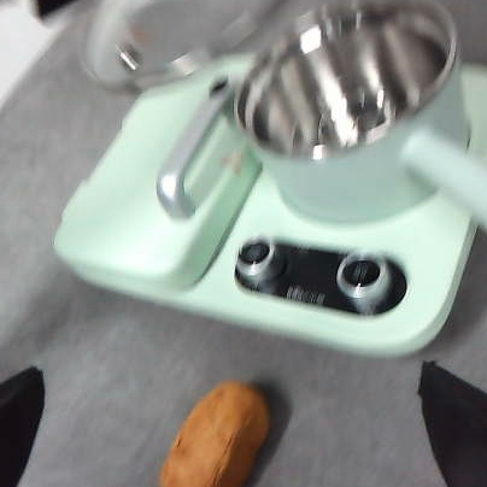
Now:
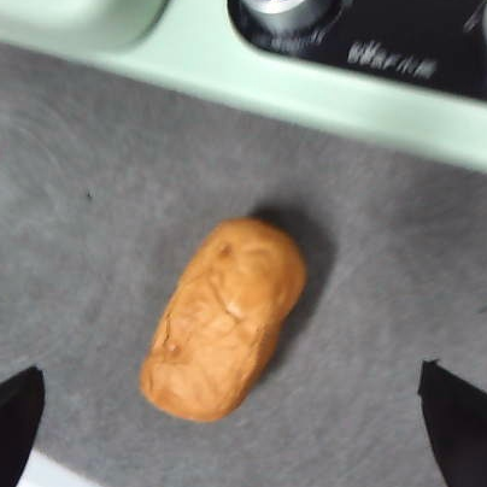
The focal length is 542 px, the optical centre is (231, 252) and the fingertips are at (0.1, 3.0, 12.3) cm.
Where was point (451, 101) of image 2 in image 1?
[332, 313]
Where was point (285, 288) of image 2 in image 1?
[251, 416]
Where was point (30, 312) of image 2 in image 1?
[100, 455]
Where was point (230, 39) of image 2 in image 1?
[235, 287]
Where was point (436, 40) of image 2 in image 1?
[325, 286]
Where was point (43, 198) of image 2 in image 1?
[124, 382]
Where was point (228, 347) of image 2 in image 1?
[213, 446]
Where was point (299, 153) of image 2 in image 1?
[274, 355]
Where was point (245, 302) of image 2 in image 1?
[226, 418]
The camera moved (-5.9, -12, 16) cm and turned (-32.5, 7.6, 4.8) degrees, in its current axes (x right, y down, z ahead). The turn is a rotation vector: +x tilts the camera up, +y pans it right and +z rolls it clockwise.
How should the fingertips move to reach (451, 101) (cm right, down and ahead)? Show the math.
Same point in image 1: (332, 313)
Lens distortion: small
Without the rotation = (332, 313) rotated by (32.5, -7.6, -4.8) degrees = (255, -18)
Parallax in x = 255 - 451 = -196 px
Pixels from centre = 255 - 231 = 24 px
Depth = (focal length × move right - pixels from centre × move ahead) / parallax = (542 × (-5.9) - 24 × 16) / (-196) = (-3197.8 - 384) / (-196) = -3581.8 / (-196) = 18.3 cm
Right of the camera = (x - centre x) × depth / focal length = (451 - 231) × 18.3 / 542 = 7.4 cm
Down from the camera = (y - centre y) × depth / focal length = (101 - 252) × 18.3 / 542 = -5.1 cm
Offset = (right, down, depth) - fingertips = (7.4, -5.1, 18.3) - (0.1, 3.0, 12.3) = (7.3, -8.1, 6.0) cm
Between the fingers? no
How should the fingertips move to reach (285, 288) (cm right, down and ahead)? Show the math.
Same point in image 1: (251, 416)
Lens distortion: small
Without the rotation = (251, 416) rotated by (32.5, -7.6, -4.8) degrees = (178, 101)
Parallax in y = 101 - 288 = -187 px
Pixels from centre = 101 - 252 = -151 px
Depth = (focal length × move down - pixels from centre × move ahead) / parallax = (542 × (-12) - (-151) × 16) / (-187) = (-6504 - (-2416)) / (-187) = -4088 / (-187) = 21.9 cm
Right of the camera = (x - centre x) × depth / focal length = (285 - 231) × 21.9 / 542 = 2.2 cm
Down from the camera = (y - centre y) × depth / focal length = (288 - 252) × 21.9 / 542 = 1.5 cm
Offset = (right, down, depth) - fingertips = (2.2, 1.5, 21.9) - (0.1, 3.0, 12.3) = (2.1, -1.5, 9.6) cm
Between the fingers? no
